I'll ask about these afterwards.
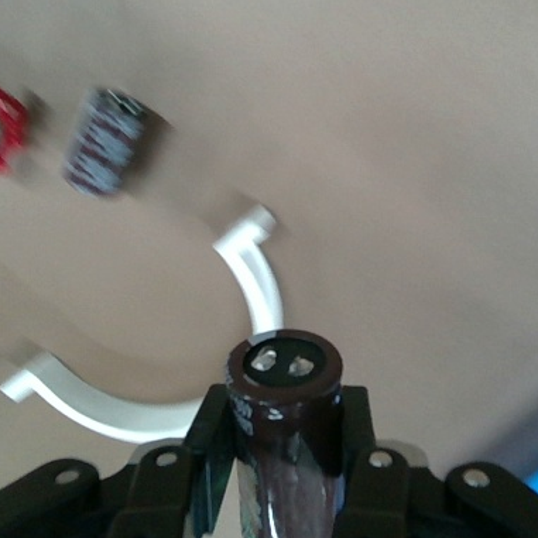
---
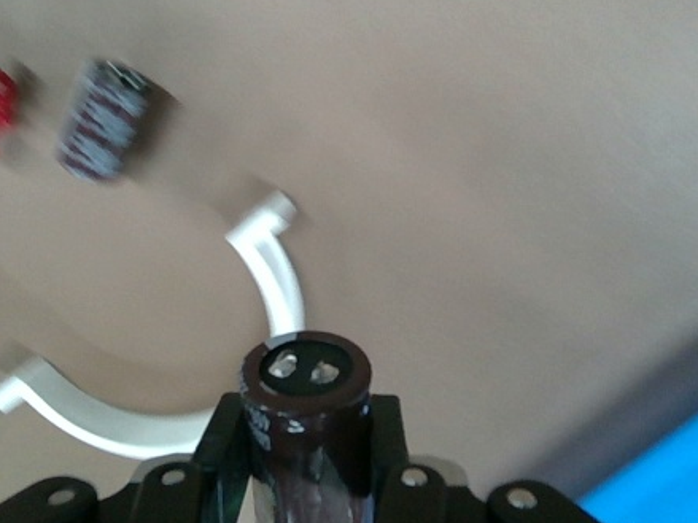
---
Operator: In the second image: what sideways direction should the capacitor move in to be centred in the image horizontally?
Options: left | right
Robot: right
